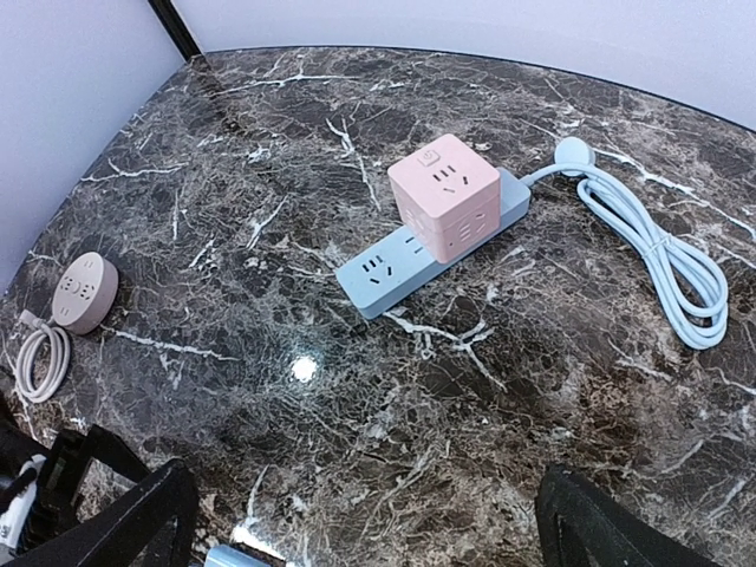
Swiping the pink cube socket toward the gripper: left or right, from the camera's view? left
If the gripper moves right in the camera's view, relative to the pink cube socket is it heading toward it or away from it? toward it
